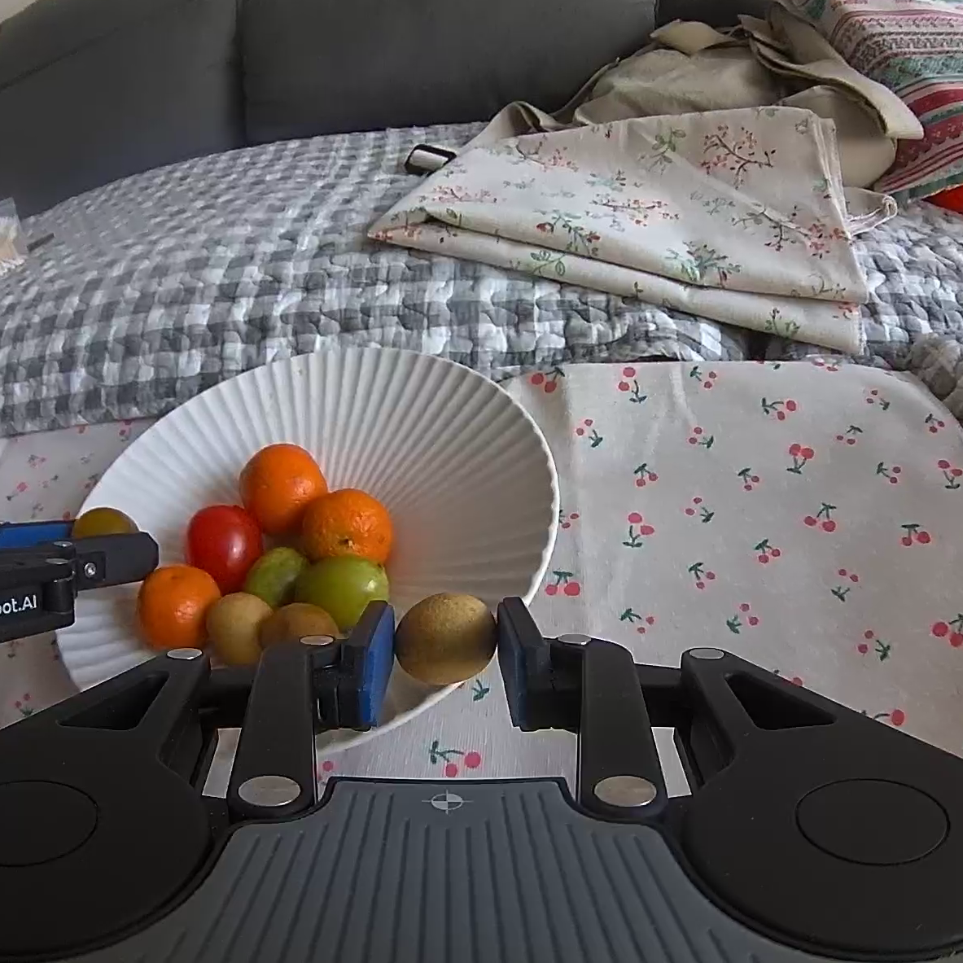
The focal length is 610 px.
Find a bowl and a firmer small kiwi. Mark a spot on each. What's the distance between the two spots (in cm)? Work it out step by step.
Bowl: pixel (448, 432), depth ~ 27.1 cm
Firmer small kiwi: pixel (446, 637), depth ~ 12.6 cm
Gap across the image ~ 5.2 cm
Depth gap = 27.1 - 12.6 = 14.5 cm
Straight-line distance = sqrt(gap across the image**2 + depth gap**2) = sqrt(5.2**2 + 14.5**2) = 15.4 cm
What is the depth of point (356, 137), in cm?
67.2
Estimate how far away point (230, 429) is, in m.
0.299
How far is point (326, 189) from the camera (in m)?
0.501
